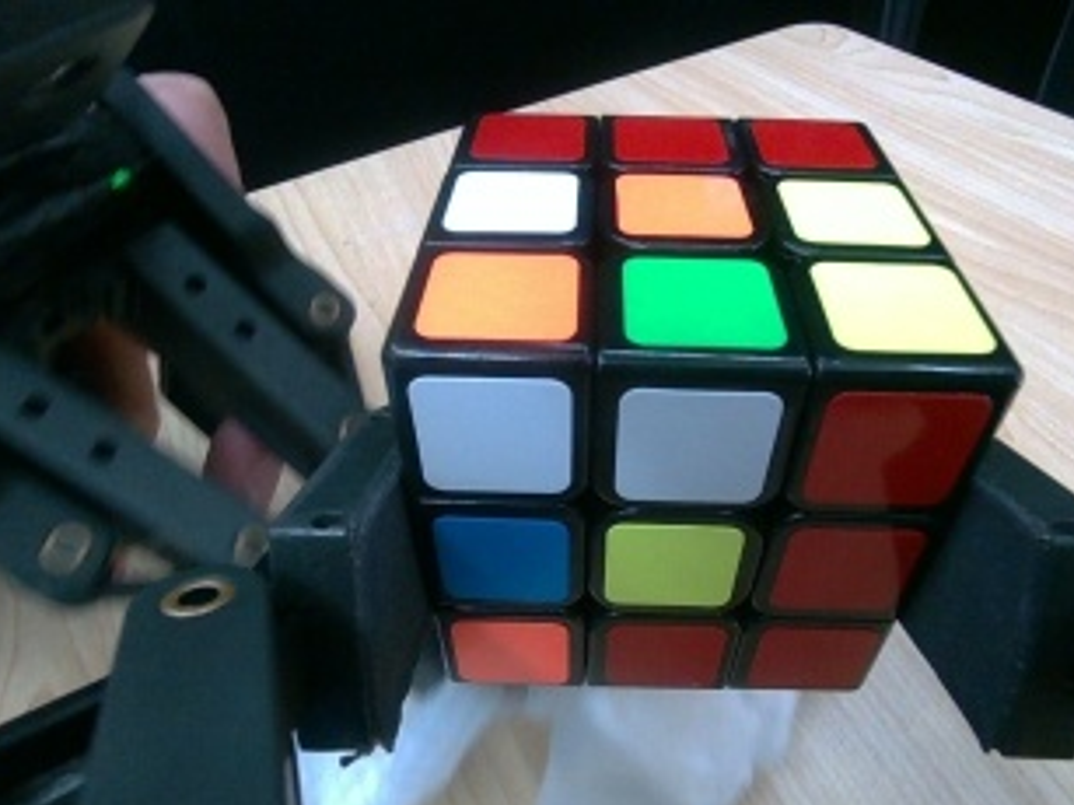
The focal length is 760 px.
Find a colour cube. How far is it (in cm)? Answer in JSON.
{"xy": [701, 362], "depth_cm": 6.0}
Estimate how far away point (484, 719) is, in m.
0.187
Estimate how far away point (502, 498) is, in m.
0.070
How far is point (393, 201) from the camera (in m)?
0.379
